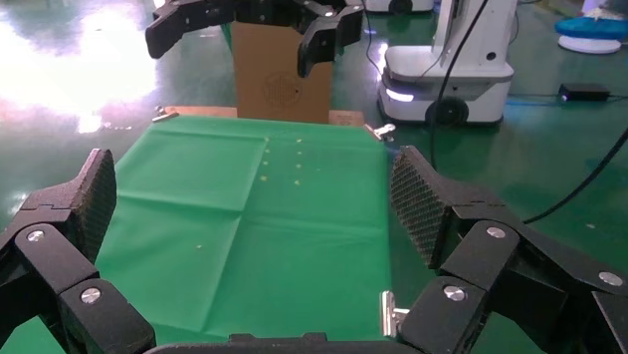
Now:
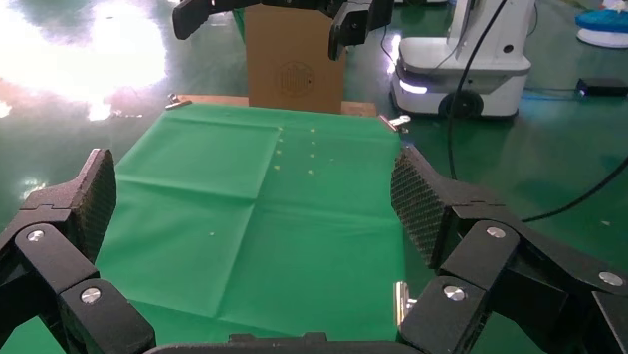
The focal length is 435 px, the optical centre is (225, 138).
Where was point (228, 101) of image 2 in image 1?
[216, 112]
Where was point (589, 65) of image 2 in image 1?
[571, 70]
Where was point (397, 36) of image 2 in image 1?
[384, 44]
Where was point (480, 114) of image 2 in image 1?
[465, 120]
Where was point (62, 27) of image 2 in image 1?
[50, 40]
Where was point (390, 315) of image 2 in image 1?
[377, 324]
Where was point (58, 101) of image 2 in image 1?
[46, 114]
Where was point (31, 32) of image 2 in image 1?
[20, 45]
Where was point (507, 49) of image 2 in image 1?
[489, 56]
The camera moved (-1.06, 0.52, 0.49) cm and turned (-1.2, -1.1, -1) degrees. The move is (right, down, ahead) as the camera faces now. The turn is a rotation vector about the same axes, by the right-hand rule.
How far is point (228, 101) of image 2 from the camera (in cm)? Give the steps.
Same point in image 1: (216, 112)
Lens distortion: small
With the camera's turn undone = (216, 112) rotated by (1.2, 1.1, 1) degrees = (225, 103)
Disparity in x = 225 - 228 = -3 px, too small to triangulate
Depth by eye ≈ 215.9 cm
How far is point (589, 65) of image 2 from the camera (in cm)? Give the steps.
Same point in image 1: (571, 70)
Lens distortion: small
With the camera's turn undone = (571, 70) rotated by (1.2, 1.1, 1) degrees = (587, 66)
Disparity in x = 587 - 589 = -2 px, too small to triangulate
Depth by eye ≈ 228.0 cm
